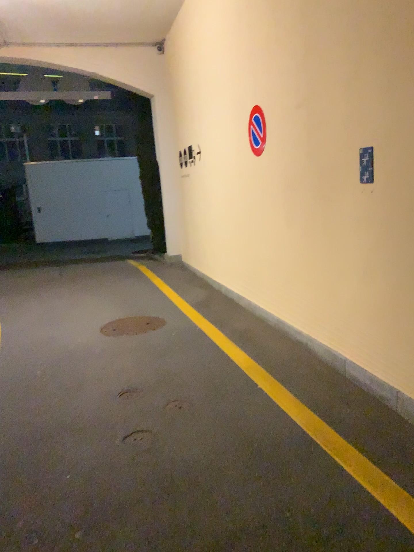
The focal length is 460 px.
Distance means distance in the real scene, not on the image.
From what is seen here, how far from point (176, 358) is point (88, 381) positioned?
0.80 m

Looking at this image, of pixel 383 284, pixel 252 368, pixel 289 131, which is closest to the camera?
pixel 383 284

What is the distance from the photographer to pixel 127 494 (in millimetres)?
2326

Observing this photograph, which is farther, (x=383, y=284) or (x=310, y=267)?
(x=310, y=267)

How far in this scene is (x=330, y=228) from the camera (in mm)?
3561

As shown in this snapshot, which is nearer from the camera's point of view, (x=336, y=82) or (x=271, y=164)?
(x=336, y=82)

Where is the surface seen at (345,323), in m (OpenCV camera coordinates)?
(1.07, 0.41, 3.52)

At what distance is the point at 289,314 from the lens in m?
4.55

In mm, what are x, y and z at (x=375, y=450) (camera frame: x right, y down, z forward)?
(924, 988, 2504)

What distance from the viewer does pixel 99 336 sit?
491 centimetres

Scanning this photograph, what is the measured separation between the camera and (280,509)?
214 cm

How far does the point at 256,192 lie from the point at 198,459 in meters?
3.15

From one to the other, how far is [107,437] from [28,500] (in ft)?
2.05

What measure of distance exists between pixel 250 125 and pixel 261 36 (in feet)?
2.80

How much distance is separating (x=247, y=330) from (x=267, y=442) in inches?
82.1

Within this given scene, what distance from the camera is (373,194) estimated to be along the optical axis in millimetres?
2957

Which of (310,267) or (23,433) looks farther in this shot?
(310,267)

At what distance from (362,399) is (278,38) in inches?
120

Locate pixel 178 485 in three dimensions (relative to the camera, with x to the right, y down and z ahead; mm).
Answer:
(-139, 1107, 2357)

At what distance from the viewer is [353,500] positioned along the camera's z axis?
2.14m

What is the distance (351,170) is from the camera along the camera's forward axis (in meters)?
3.17

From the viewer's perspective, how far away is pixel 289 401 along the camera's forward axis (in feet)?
10.3

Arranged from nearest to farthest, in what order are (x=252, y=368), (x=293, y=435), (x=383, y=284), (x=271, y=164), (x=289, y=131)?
(x=293, y=435)
(x=383, y=284)
(x=252, y=368)
(x=289, y=131)
(x=271, y=164)
